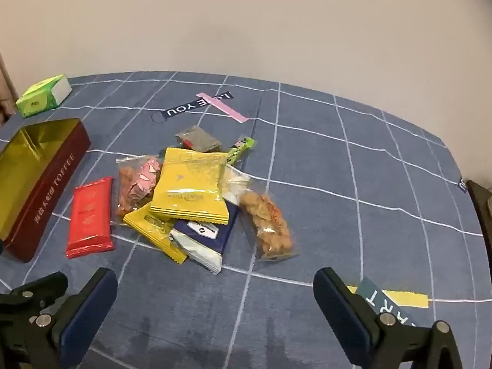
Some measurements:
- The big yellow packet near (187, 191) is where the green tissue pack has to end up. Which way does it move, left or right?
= right
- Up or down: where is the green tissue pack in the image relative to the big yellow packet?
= up
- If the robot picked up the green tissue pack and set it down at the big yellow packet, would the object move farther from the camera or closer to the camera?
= closer
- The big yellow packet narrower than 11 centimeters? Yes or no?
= yes
